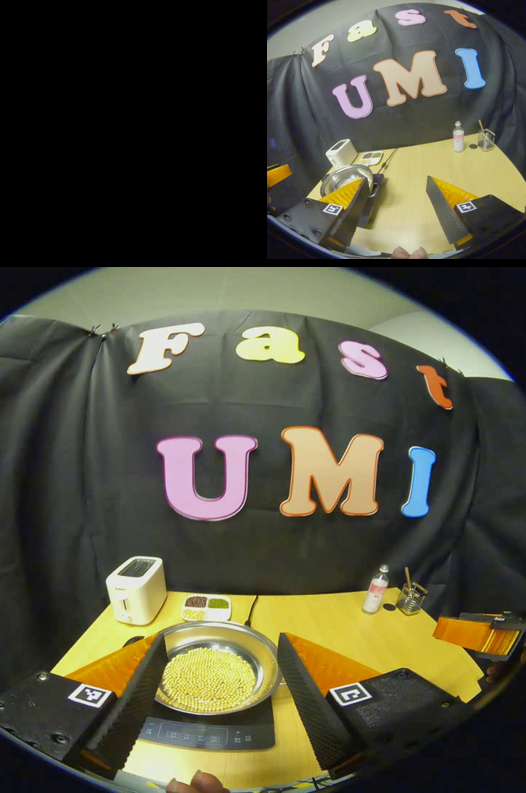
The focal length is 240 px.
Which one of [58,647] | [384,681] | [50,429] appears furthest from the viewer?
[58,647]

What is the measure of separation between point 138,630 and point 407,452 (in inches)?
42.26

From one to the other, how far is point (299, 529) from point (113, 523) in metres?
0.633

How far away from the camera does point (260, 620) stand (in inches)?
25.73

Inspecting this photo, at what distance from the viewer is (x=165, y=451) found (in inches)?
24.84

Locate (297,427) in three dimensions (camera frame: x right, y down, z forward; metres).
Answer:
(0.111, -0.337, 0.626)

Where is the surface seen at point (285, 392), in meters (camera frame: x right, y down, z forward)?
(0.092, -0.478, 0.604)

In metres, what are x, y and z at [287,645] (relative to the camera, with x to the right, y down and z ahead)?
(0.018, 0.078, 0.125)

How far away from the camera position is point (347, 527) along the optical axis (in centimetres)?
75.3

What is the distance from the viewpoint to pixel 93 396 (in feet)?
1.761

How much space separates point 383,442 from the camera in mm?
657

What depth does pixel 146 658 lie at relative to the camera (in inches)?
3.59

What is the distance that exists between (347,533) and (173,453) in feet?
2.079

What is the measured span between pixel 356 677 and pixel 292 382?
2.591 feet

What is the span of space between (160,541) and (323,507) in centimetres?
54.8

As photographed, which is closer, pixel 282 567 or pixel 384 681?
pixel 384 681

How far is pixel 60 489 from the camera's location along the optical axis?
553mm

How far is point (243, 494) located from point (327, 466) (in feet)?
0.902

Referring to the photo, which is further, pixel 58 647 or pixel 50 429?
pixel 58 647

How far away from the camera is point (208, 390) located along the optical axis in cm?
58.9

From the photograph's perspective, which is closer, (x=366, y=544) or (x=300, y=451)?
(x=300, y=451)

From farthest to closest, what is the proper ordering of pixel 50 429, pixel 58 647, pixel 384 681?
1. pixel 58 647
2. pixel 50 429
3. pixel 384 681

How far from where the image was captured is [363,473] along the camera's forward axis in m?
0.684
